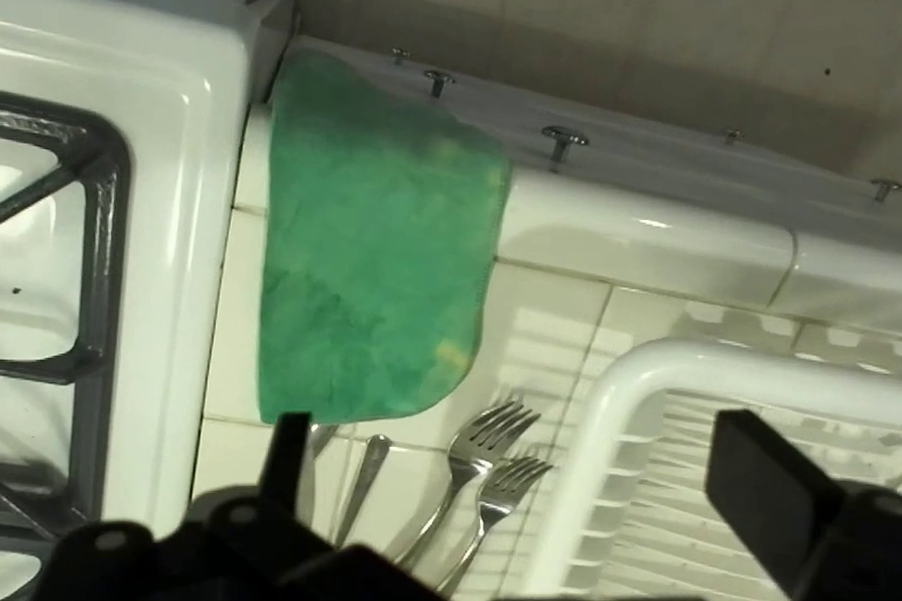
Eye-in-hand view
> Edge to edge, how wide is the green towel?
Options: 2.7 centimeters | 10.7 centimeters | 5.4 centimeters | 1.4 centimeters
10.7 centimeters
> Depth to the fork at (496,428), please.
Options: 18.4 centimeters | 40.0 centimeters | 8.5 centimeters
40.0 centimeters
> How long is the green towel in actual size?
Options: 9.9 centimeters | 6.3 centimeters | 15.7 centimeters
15.7 centimeters
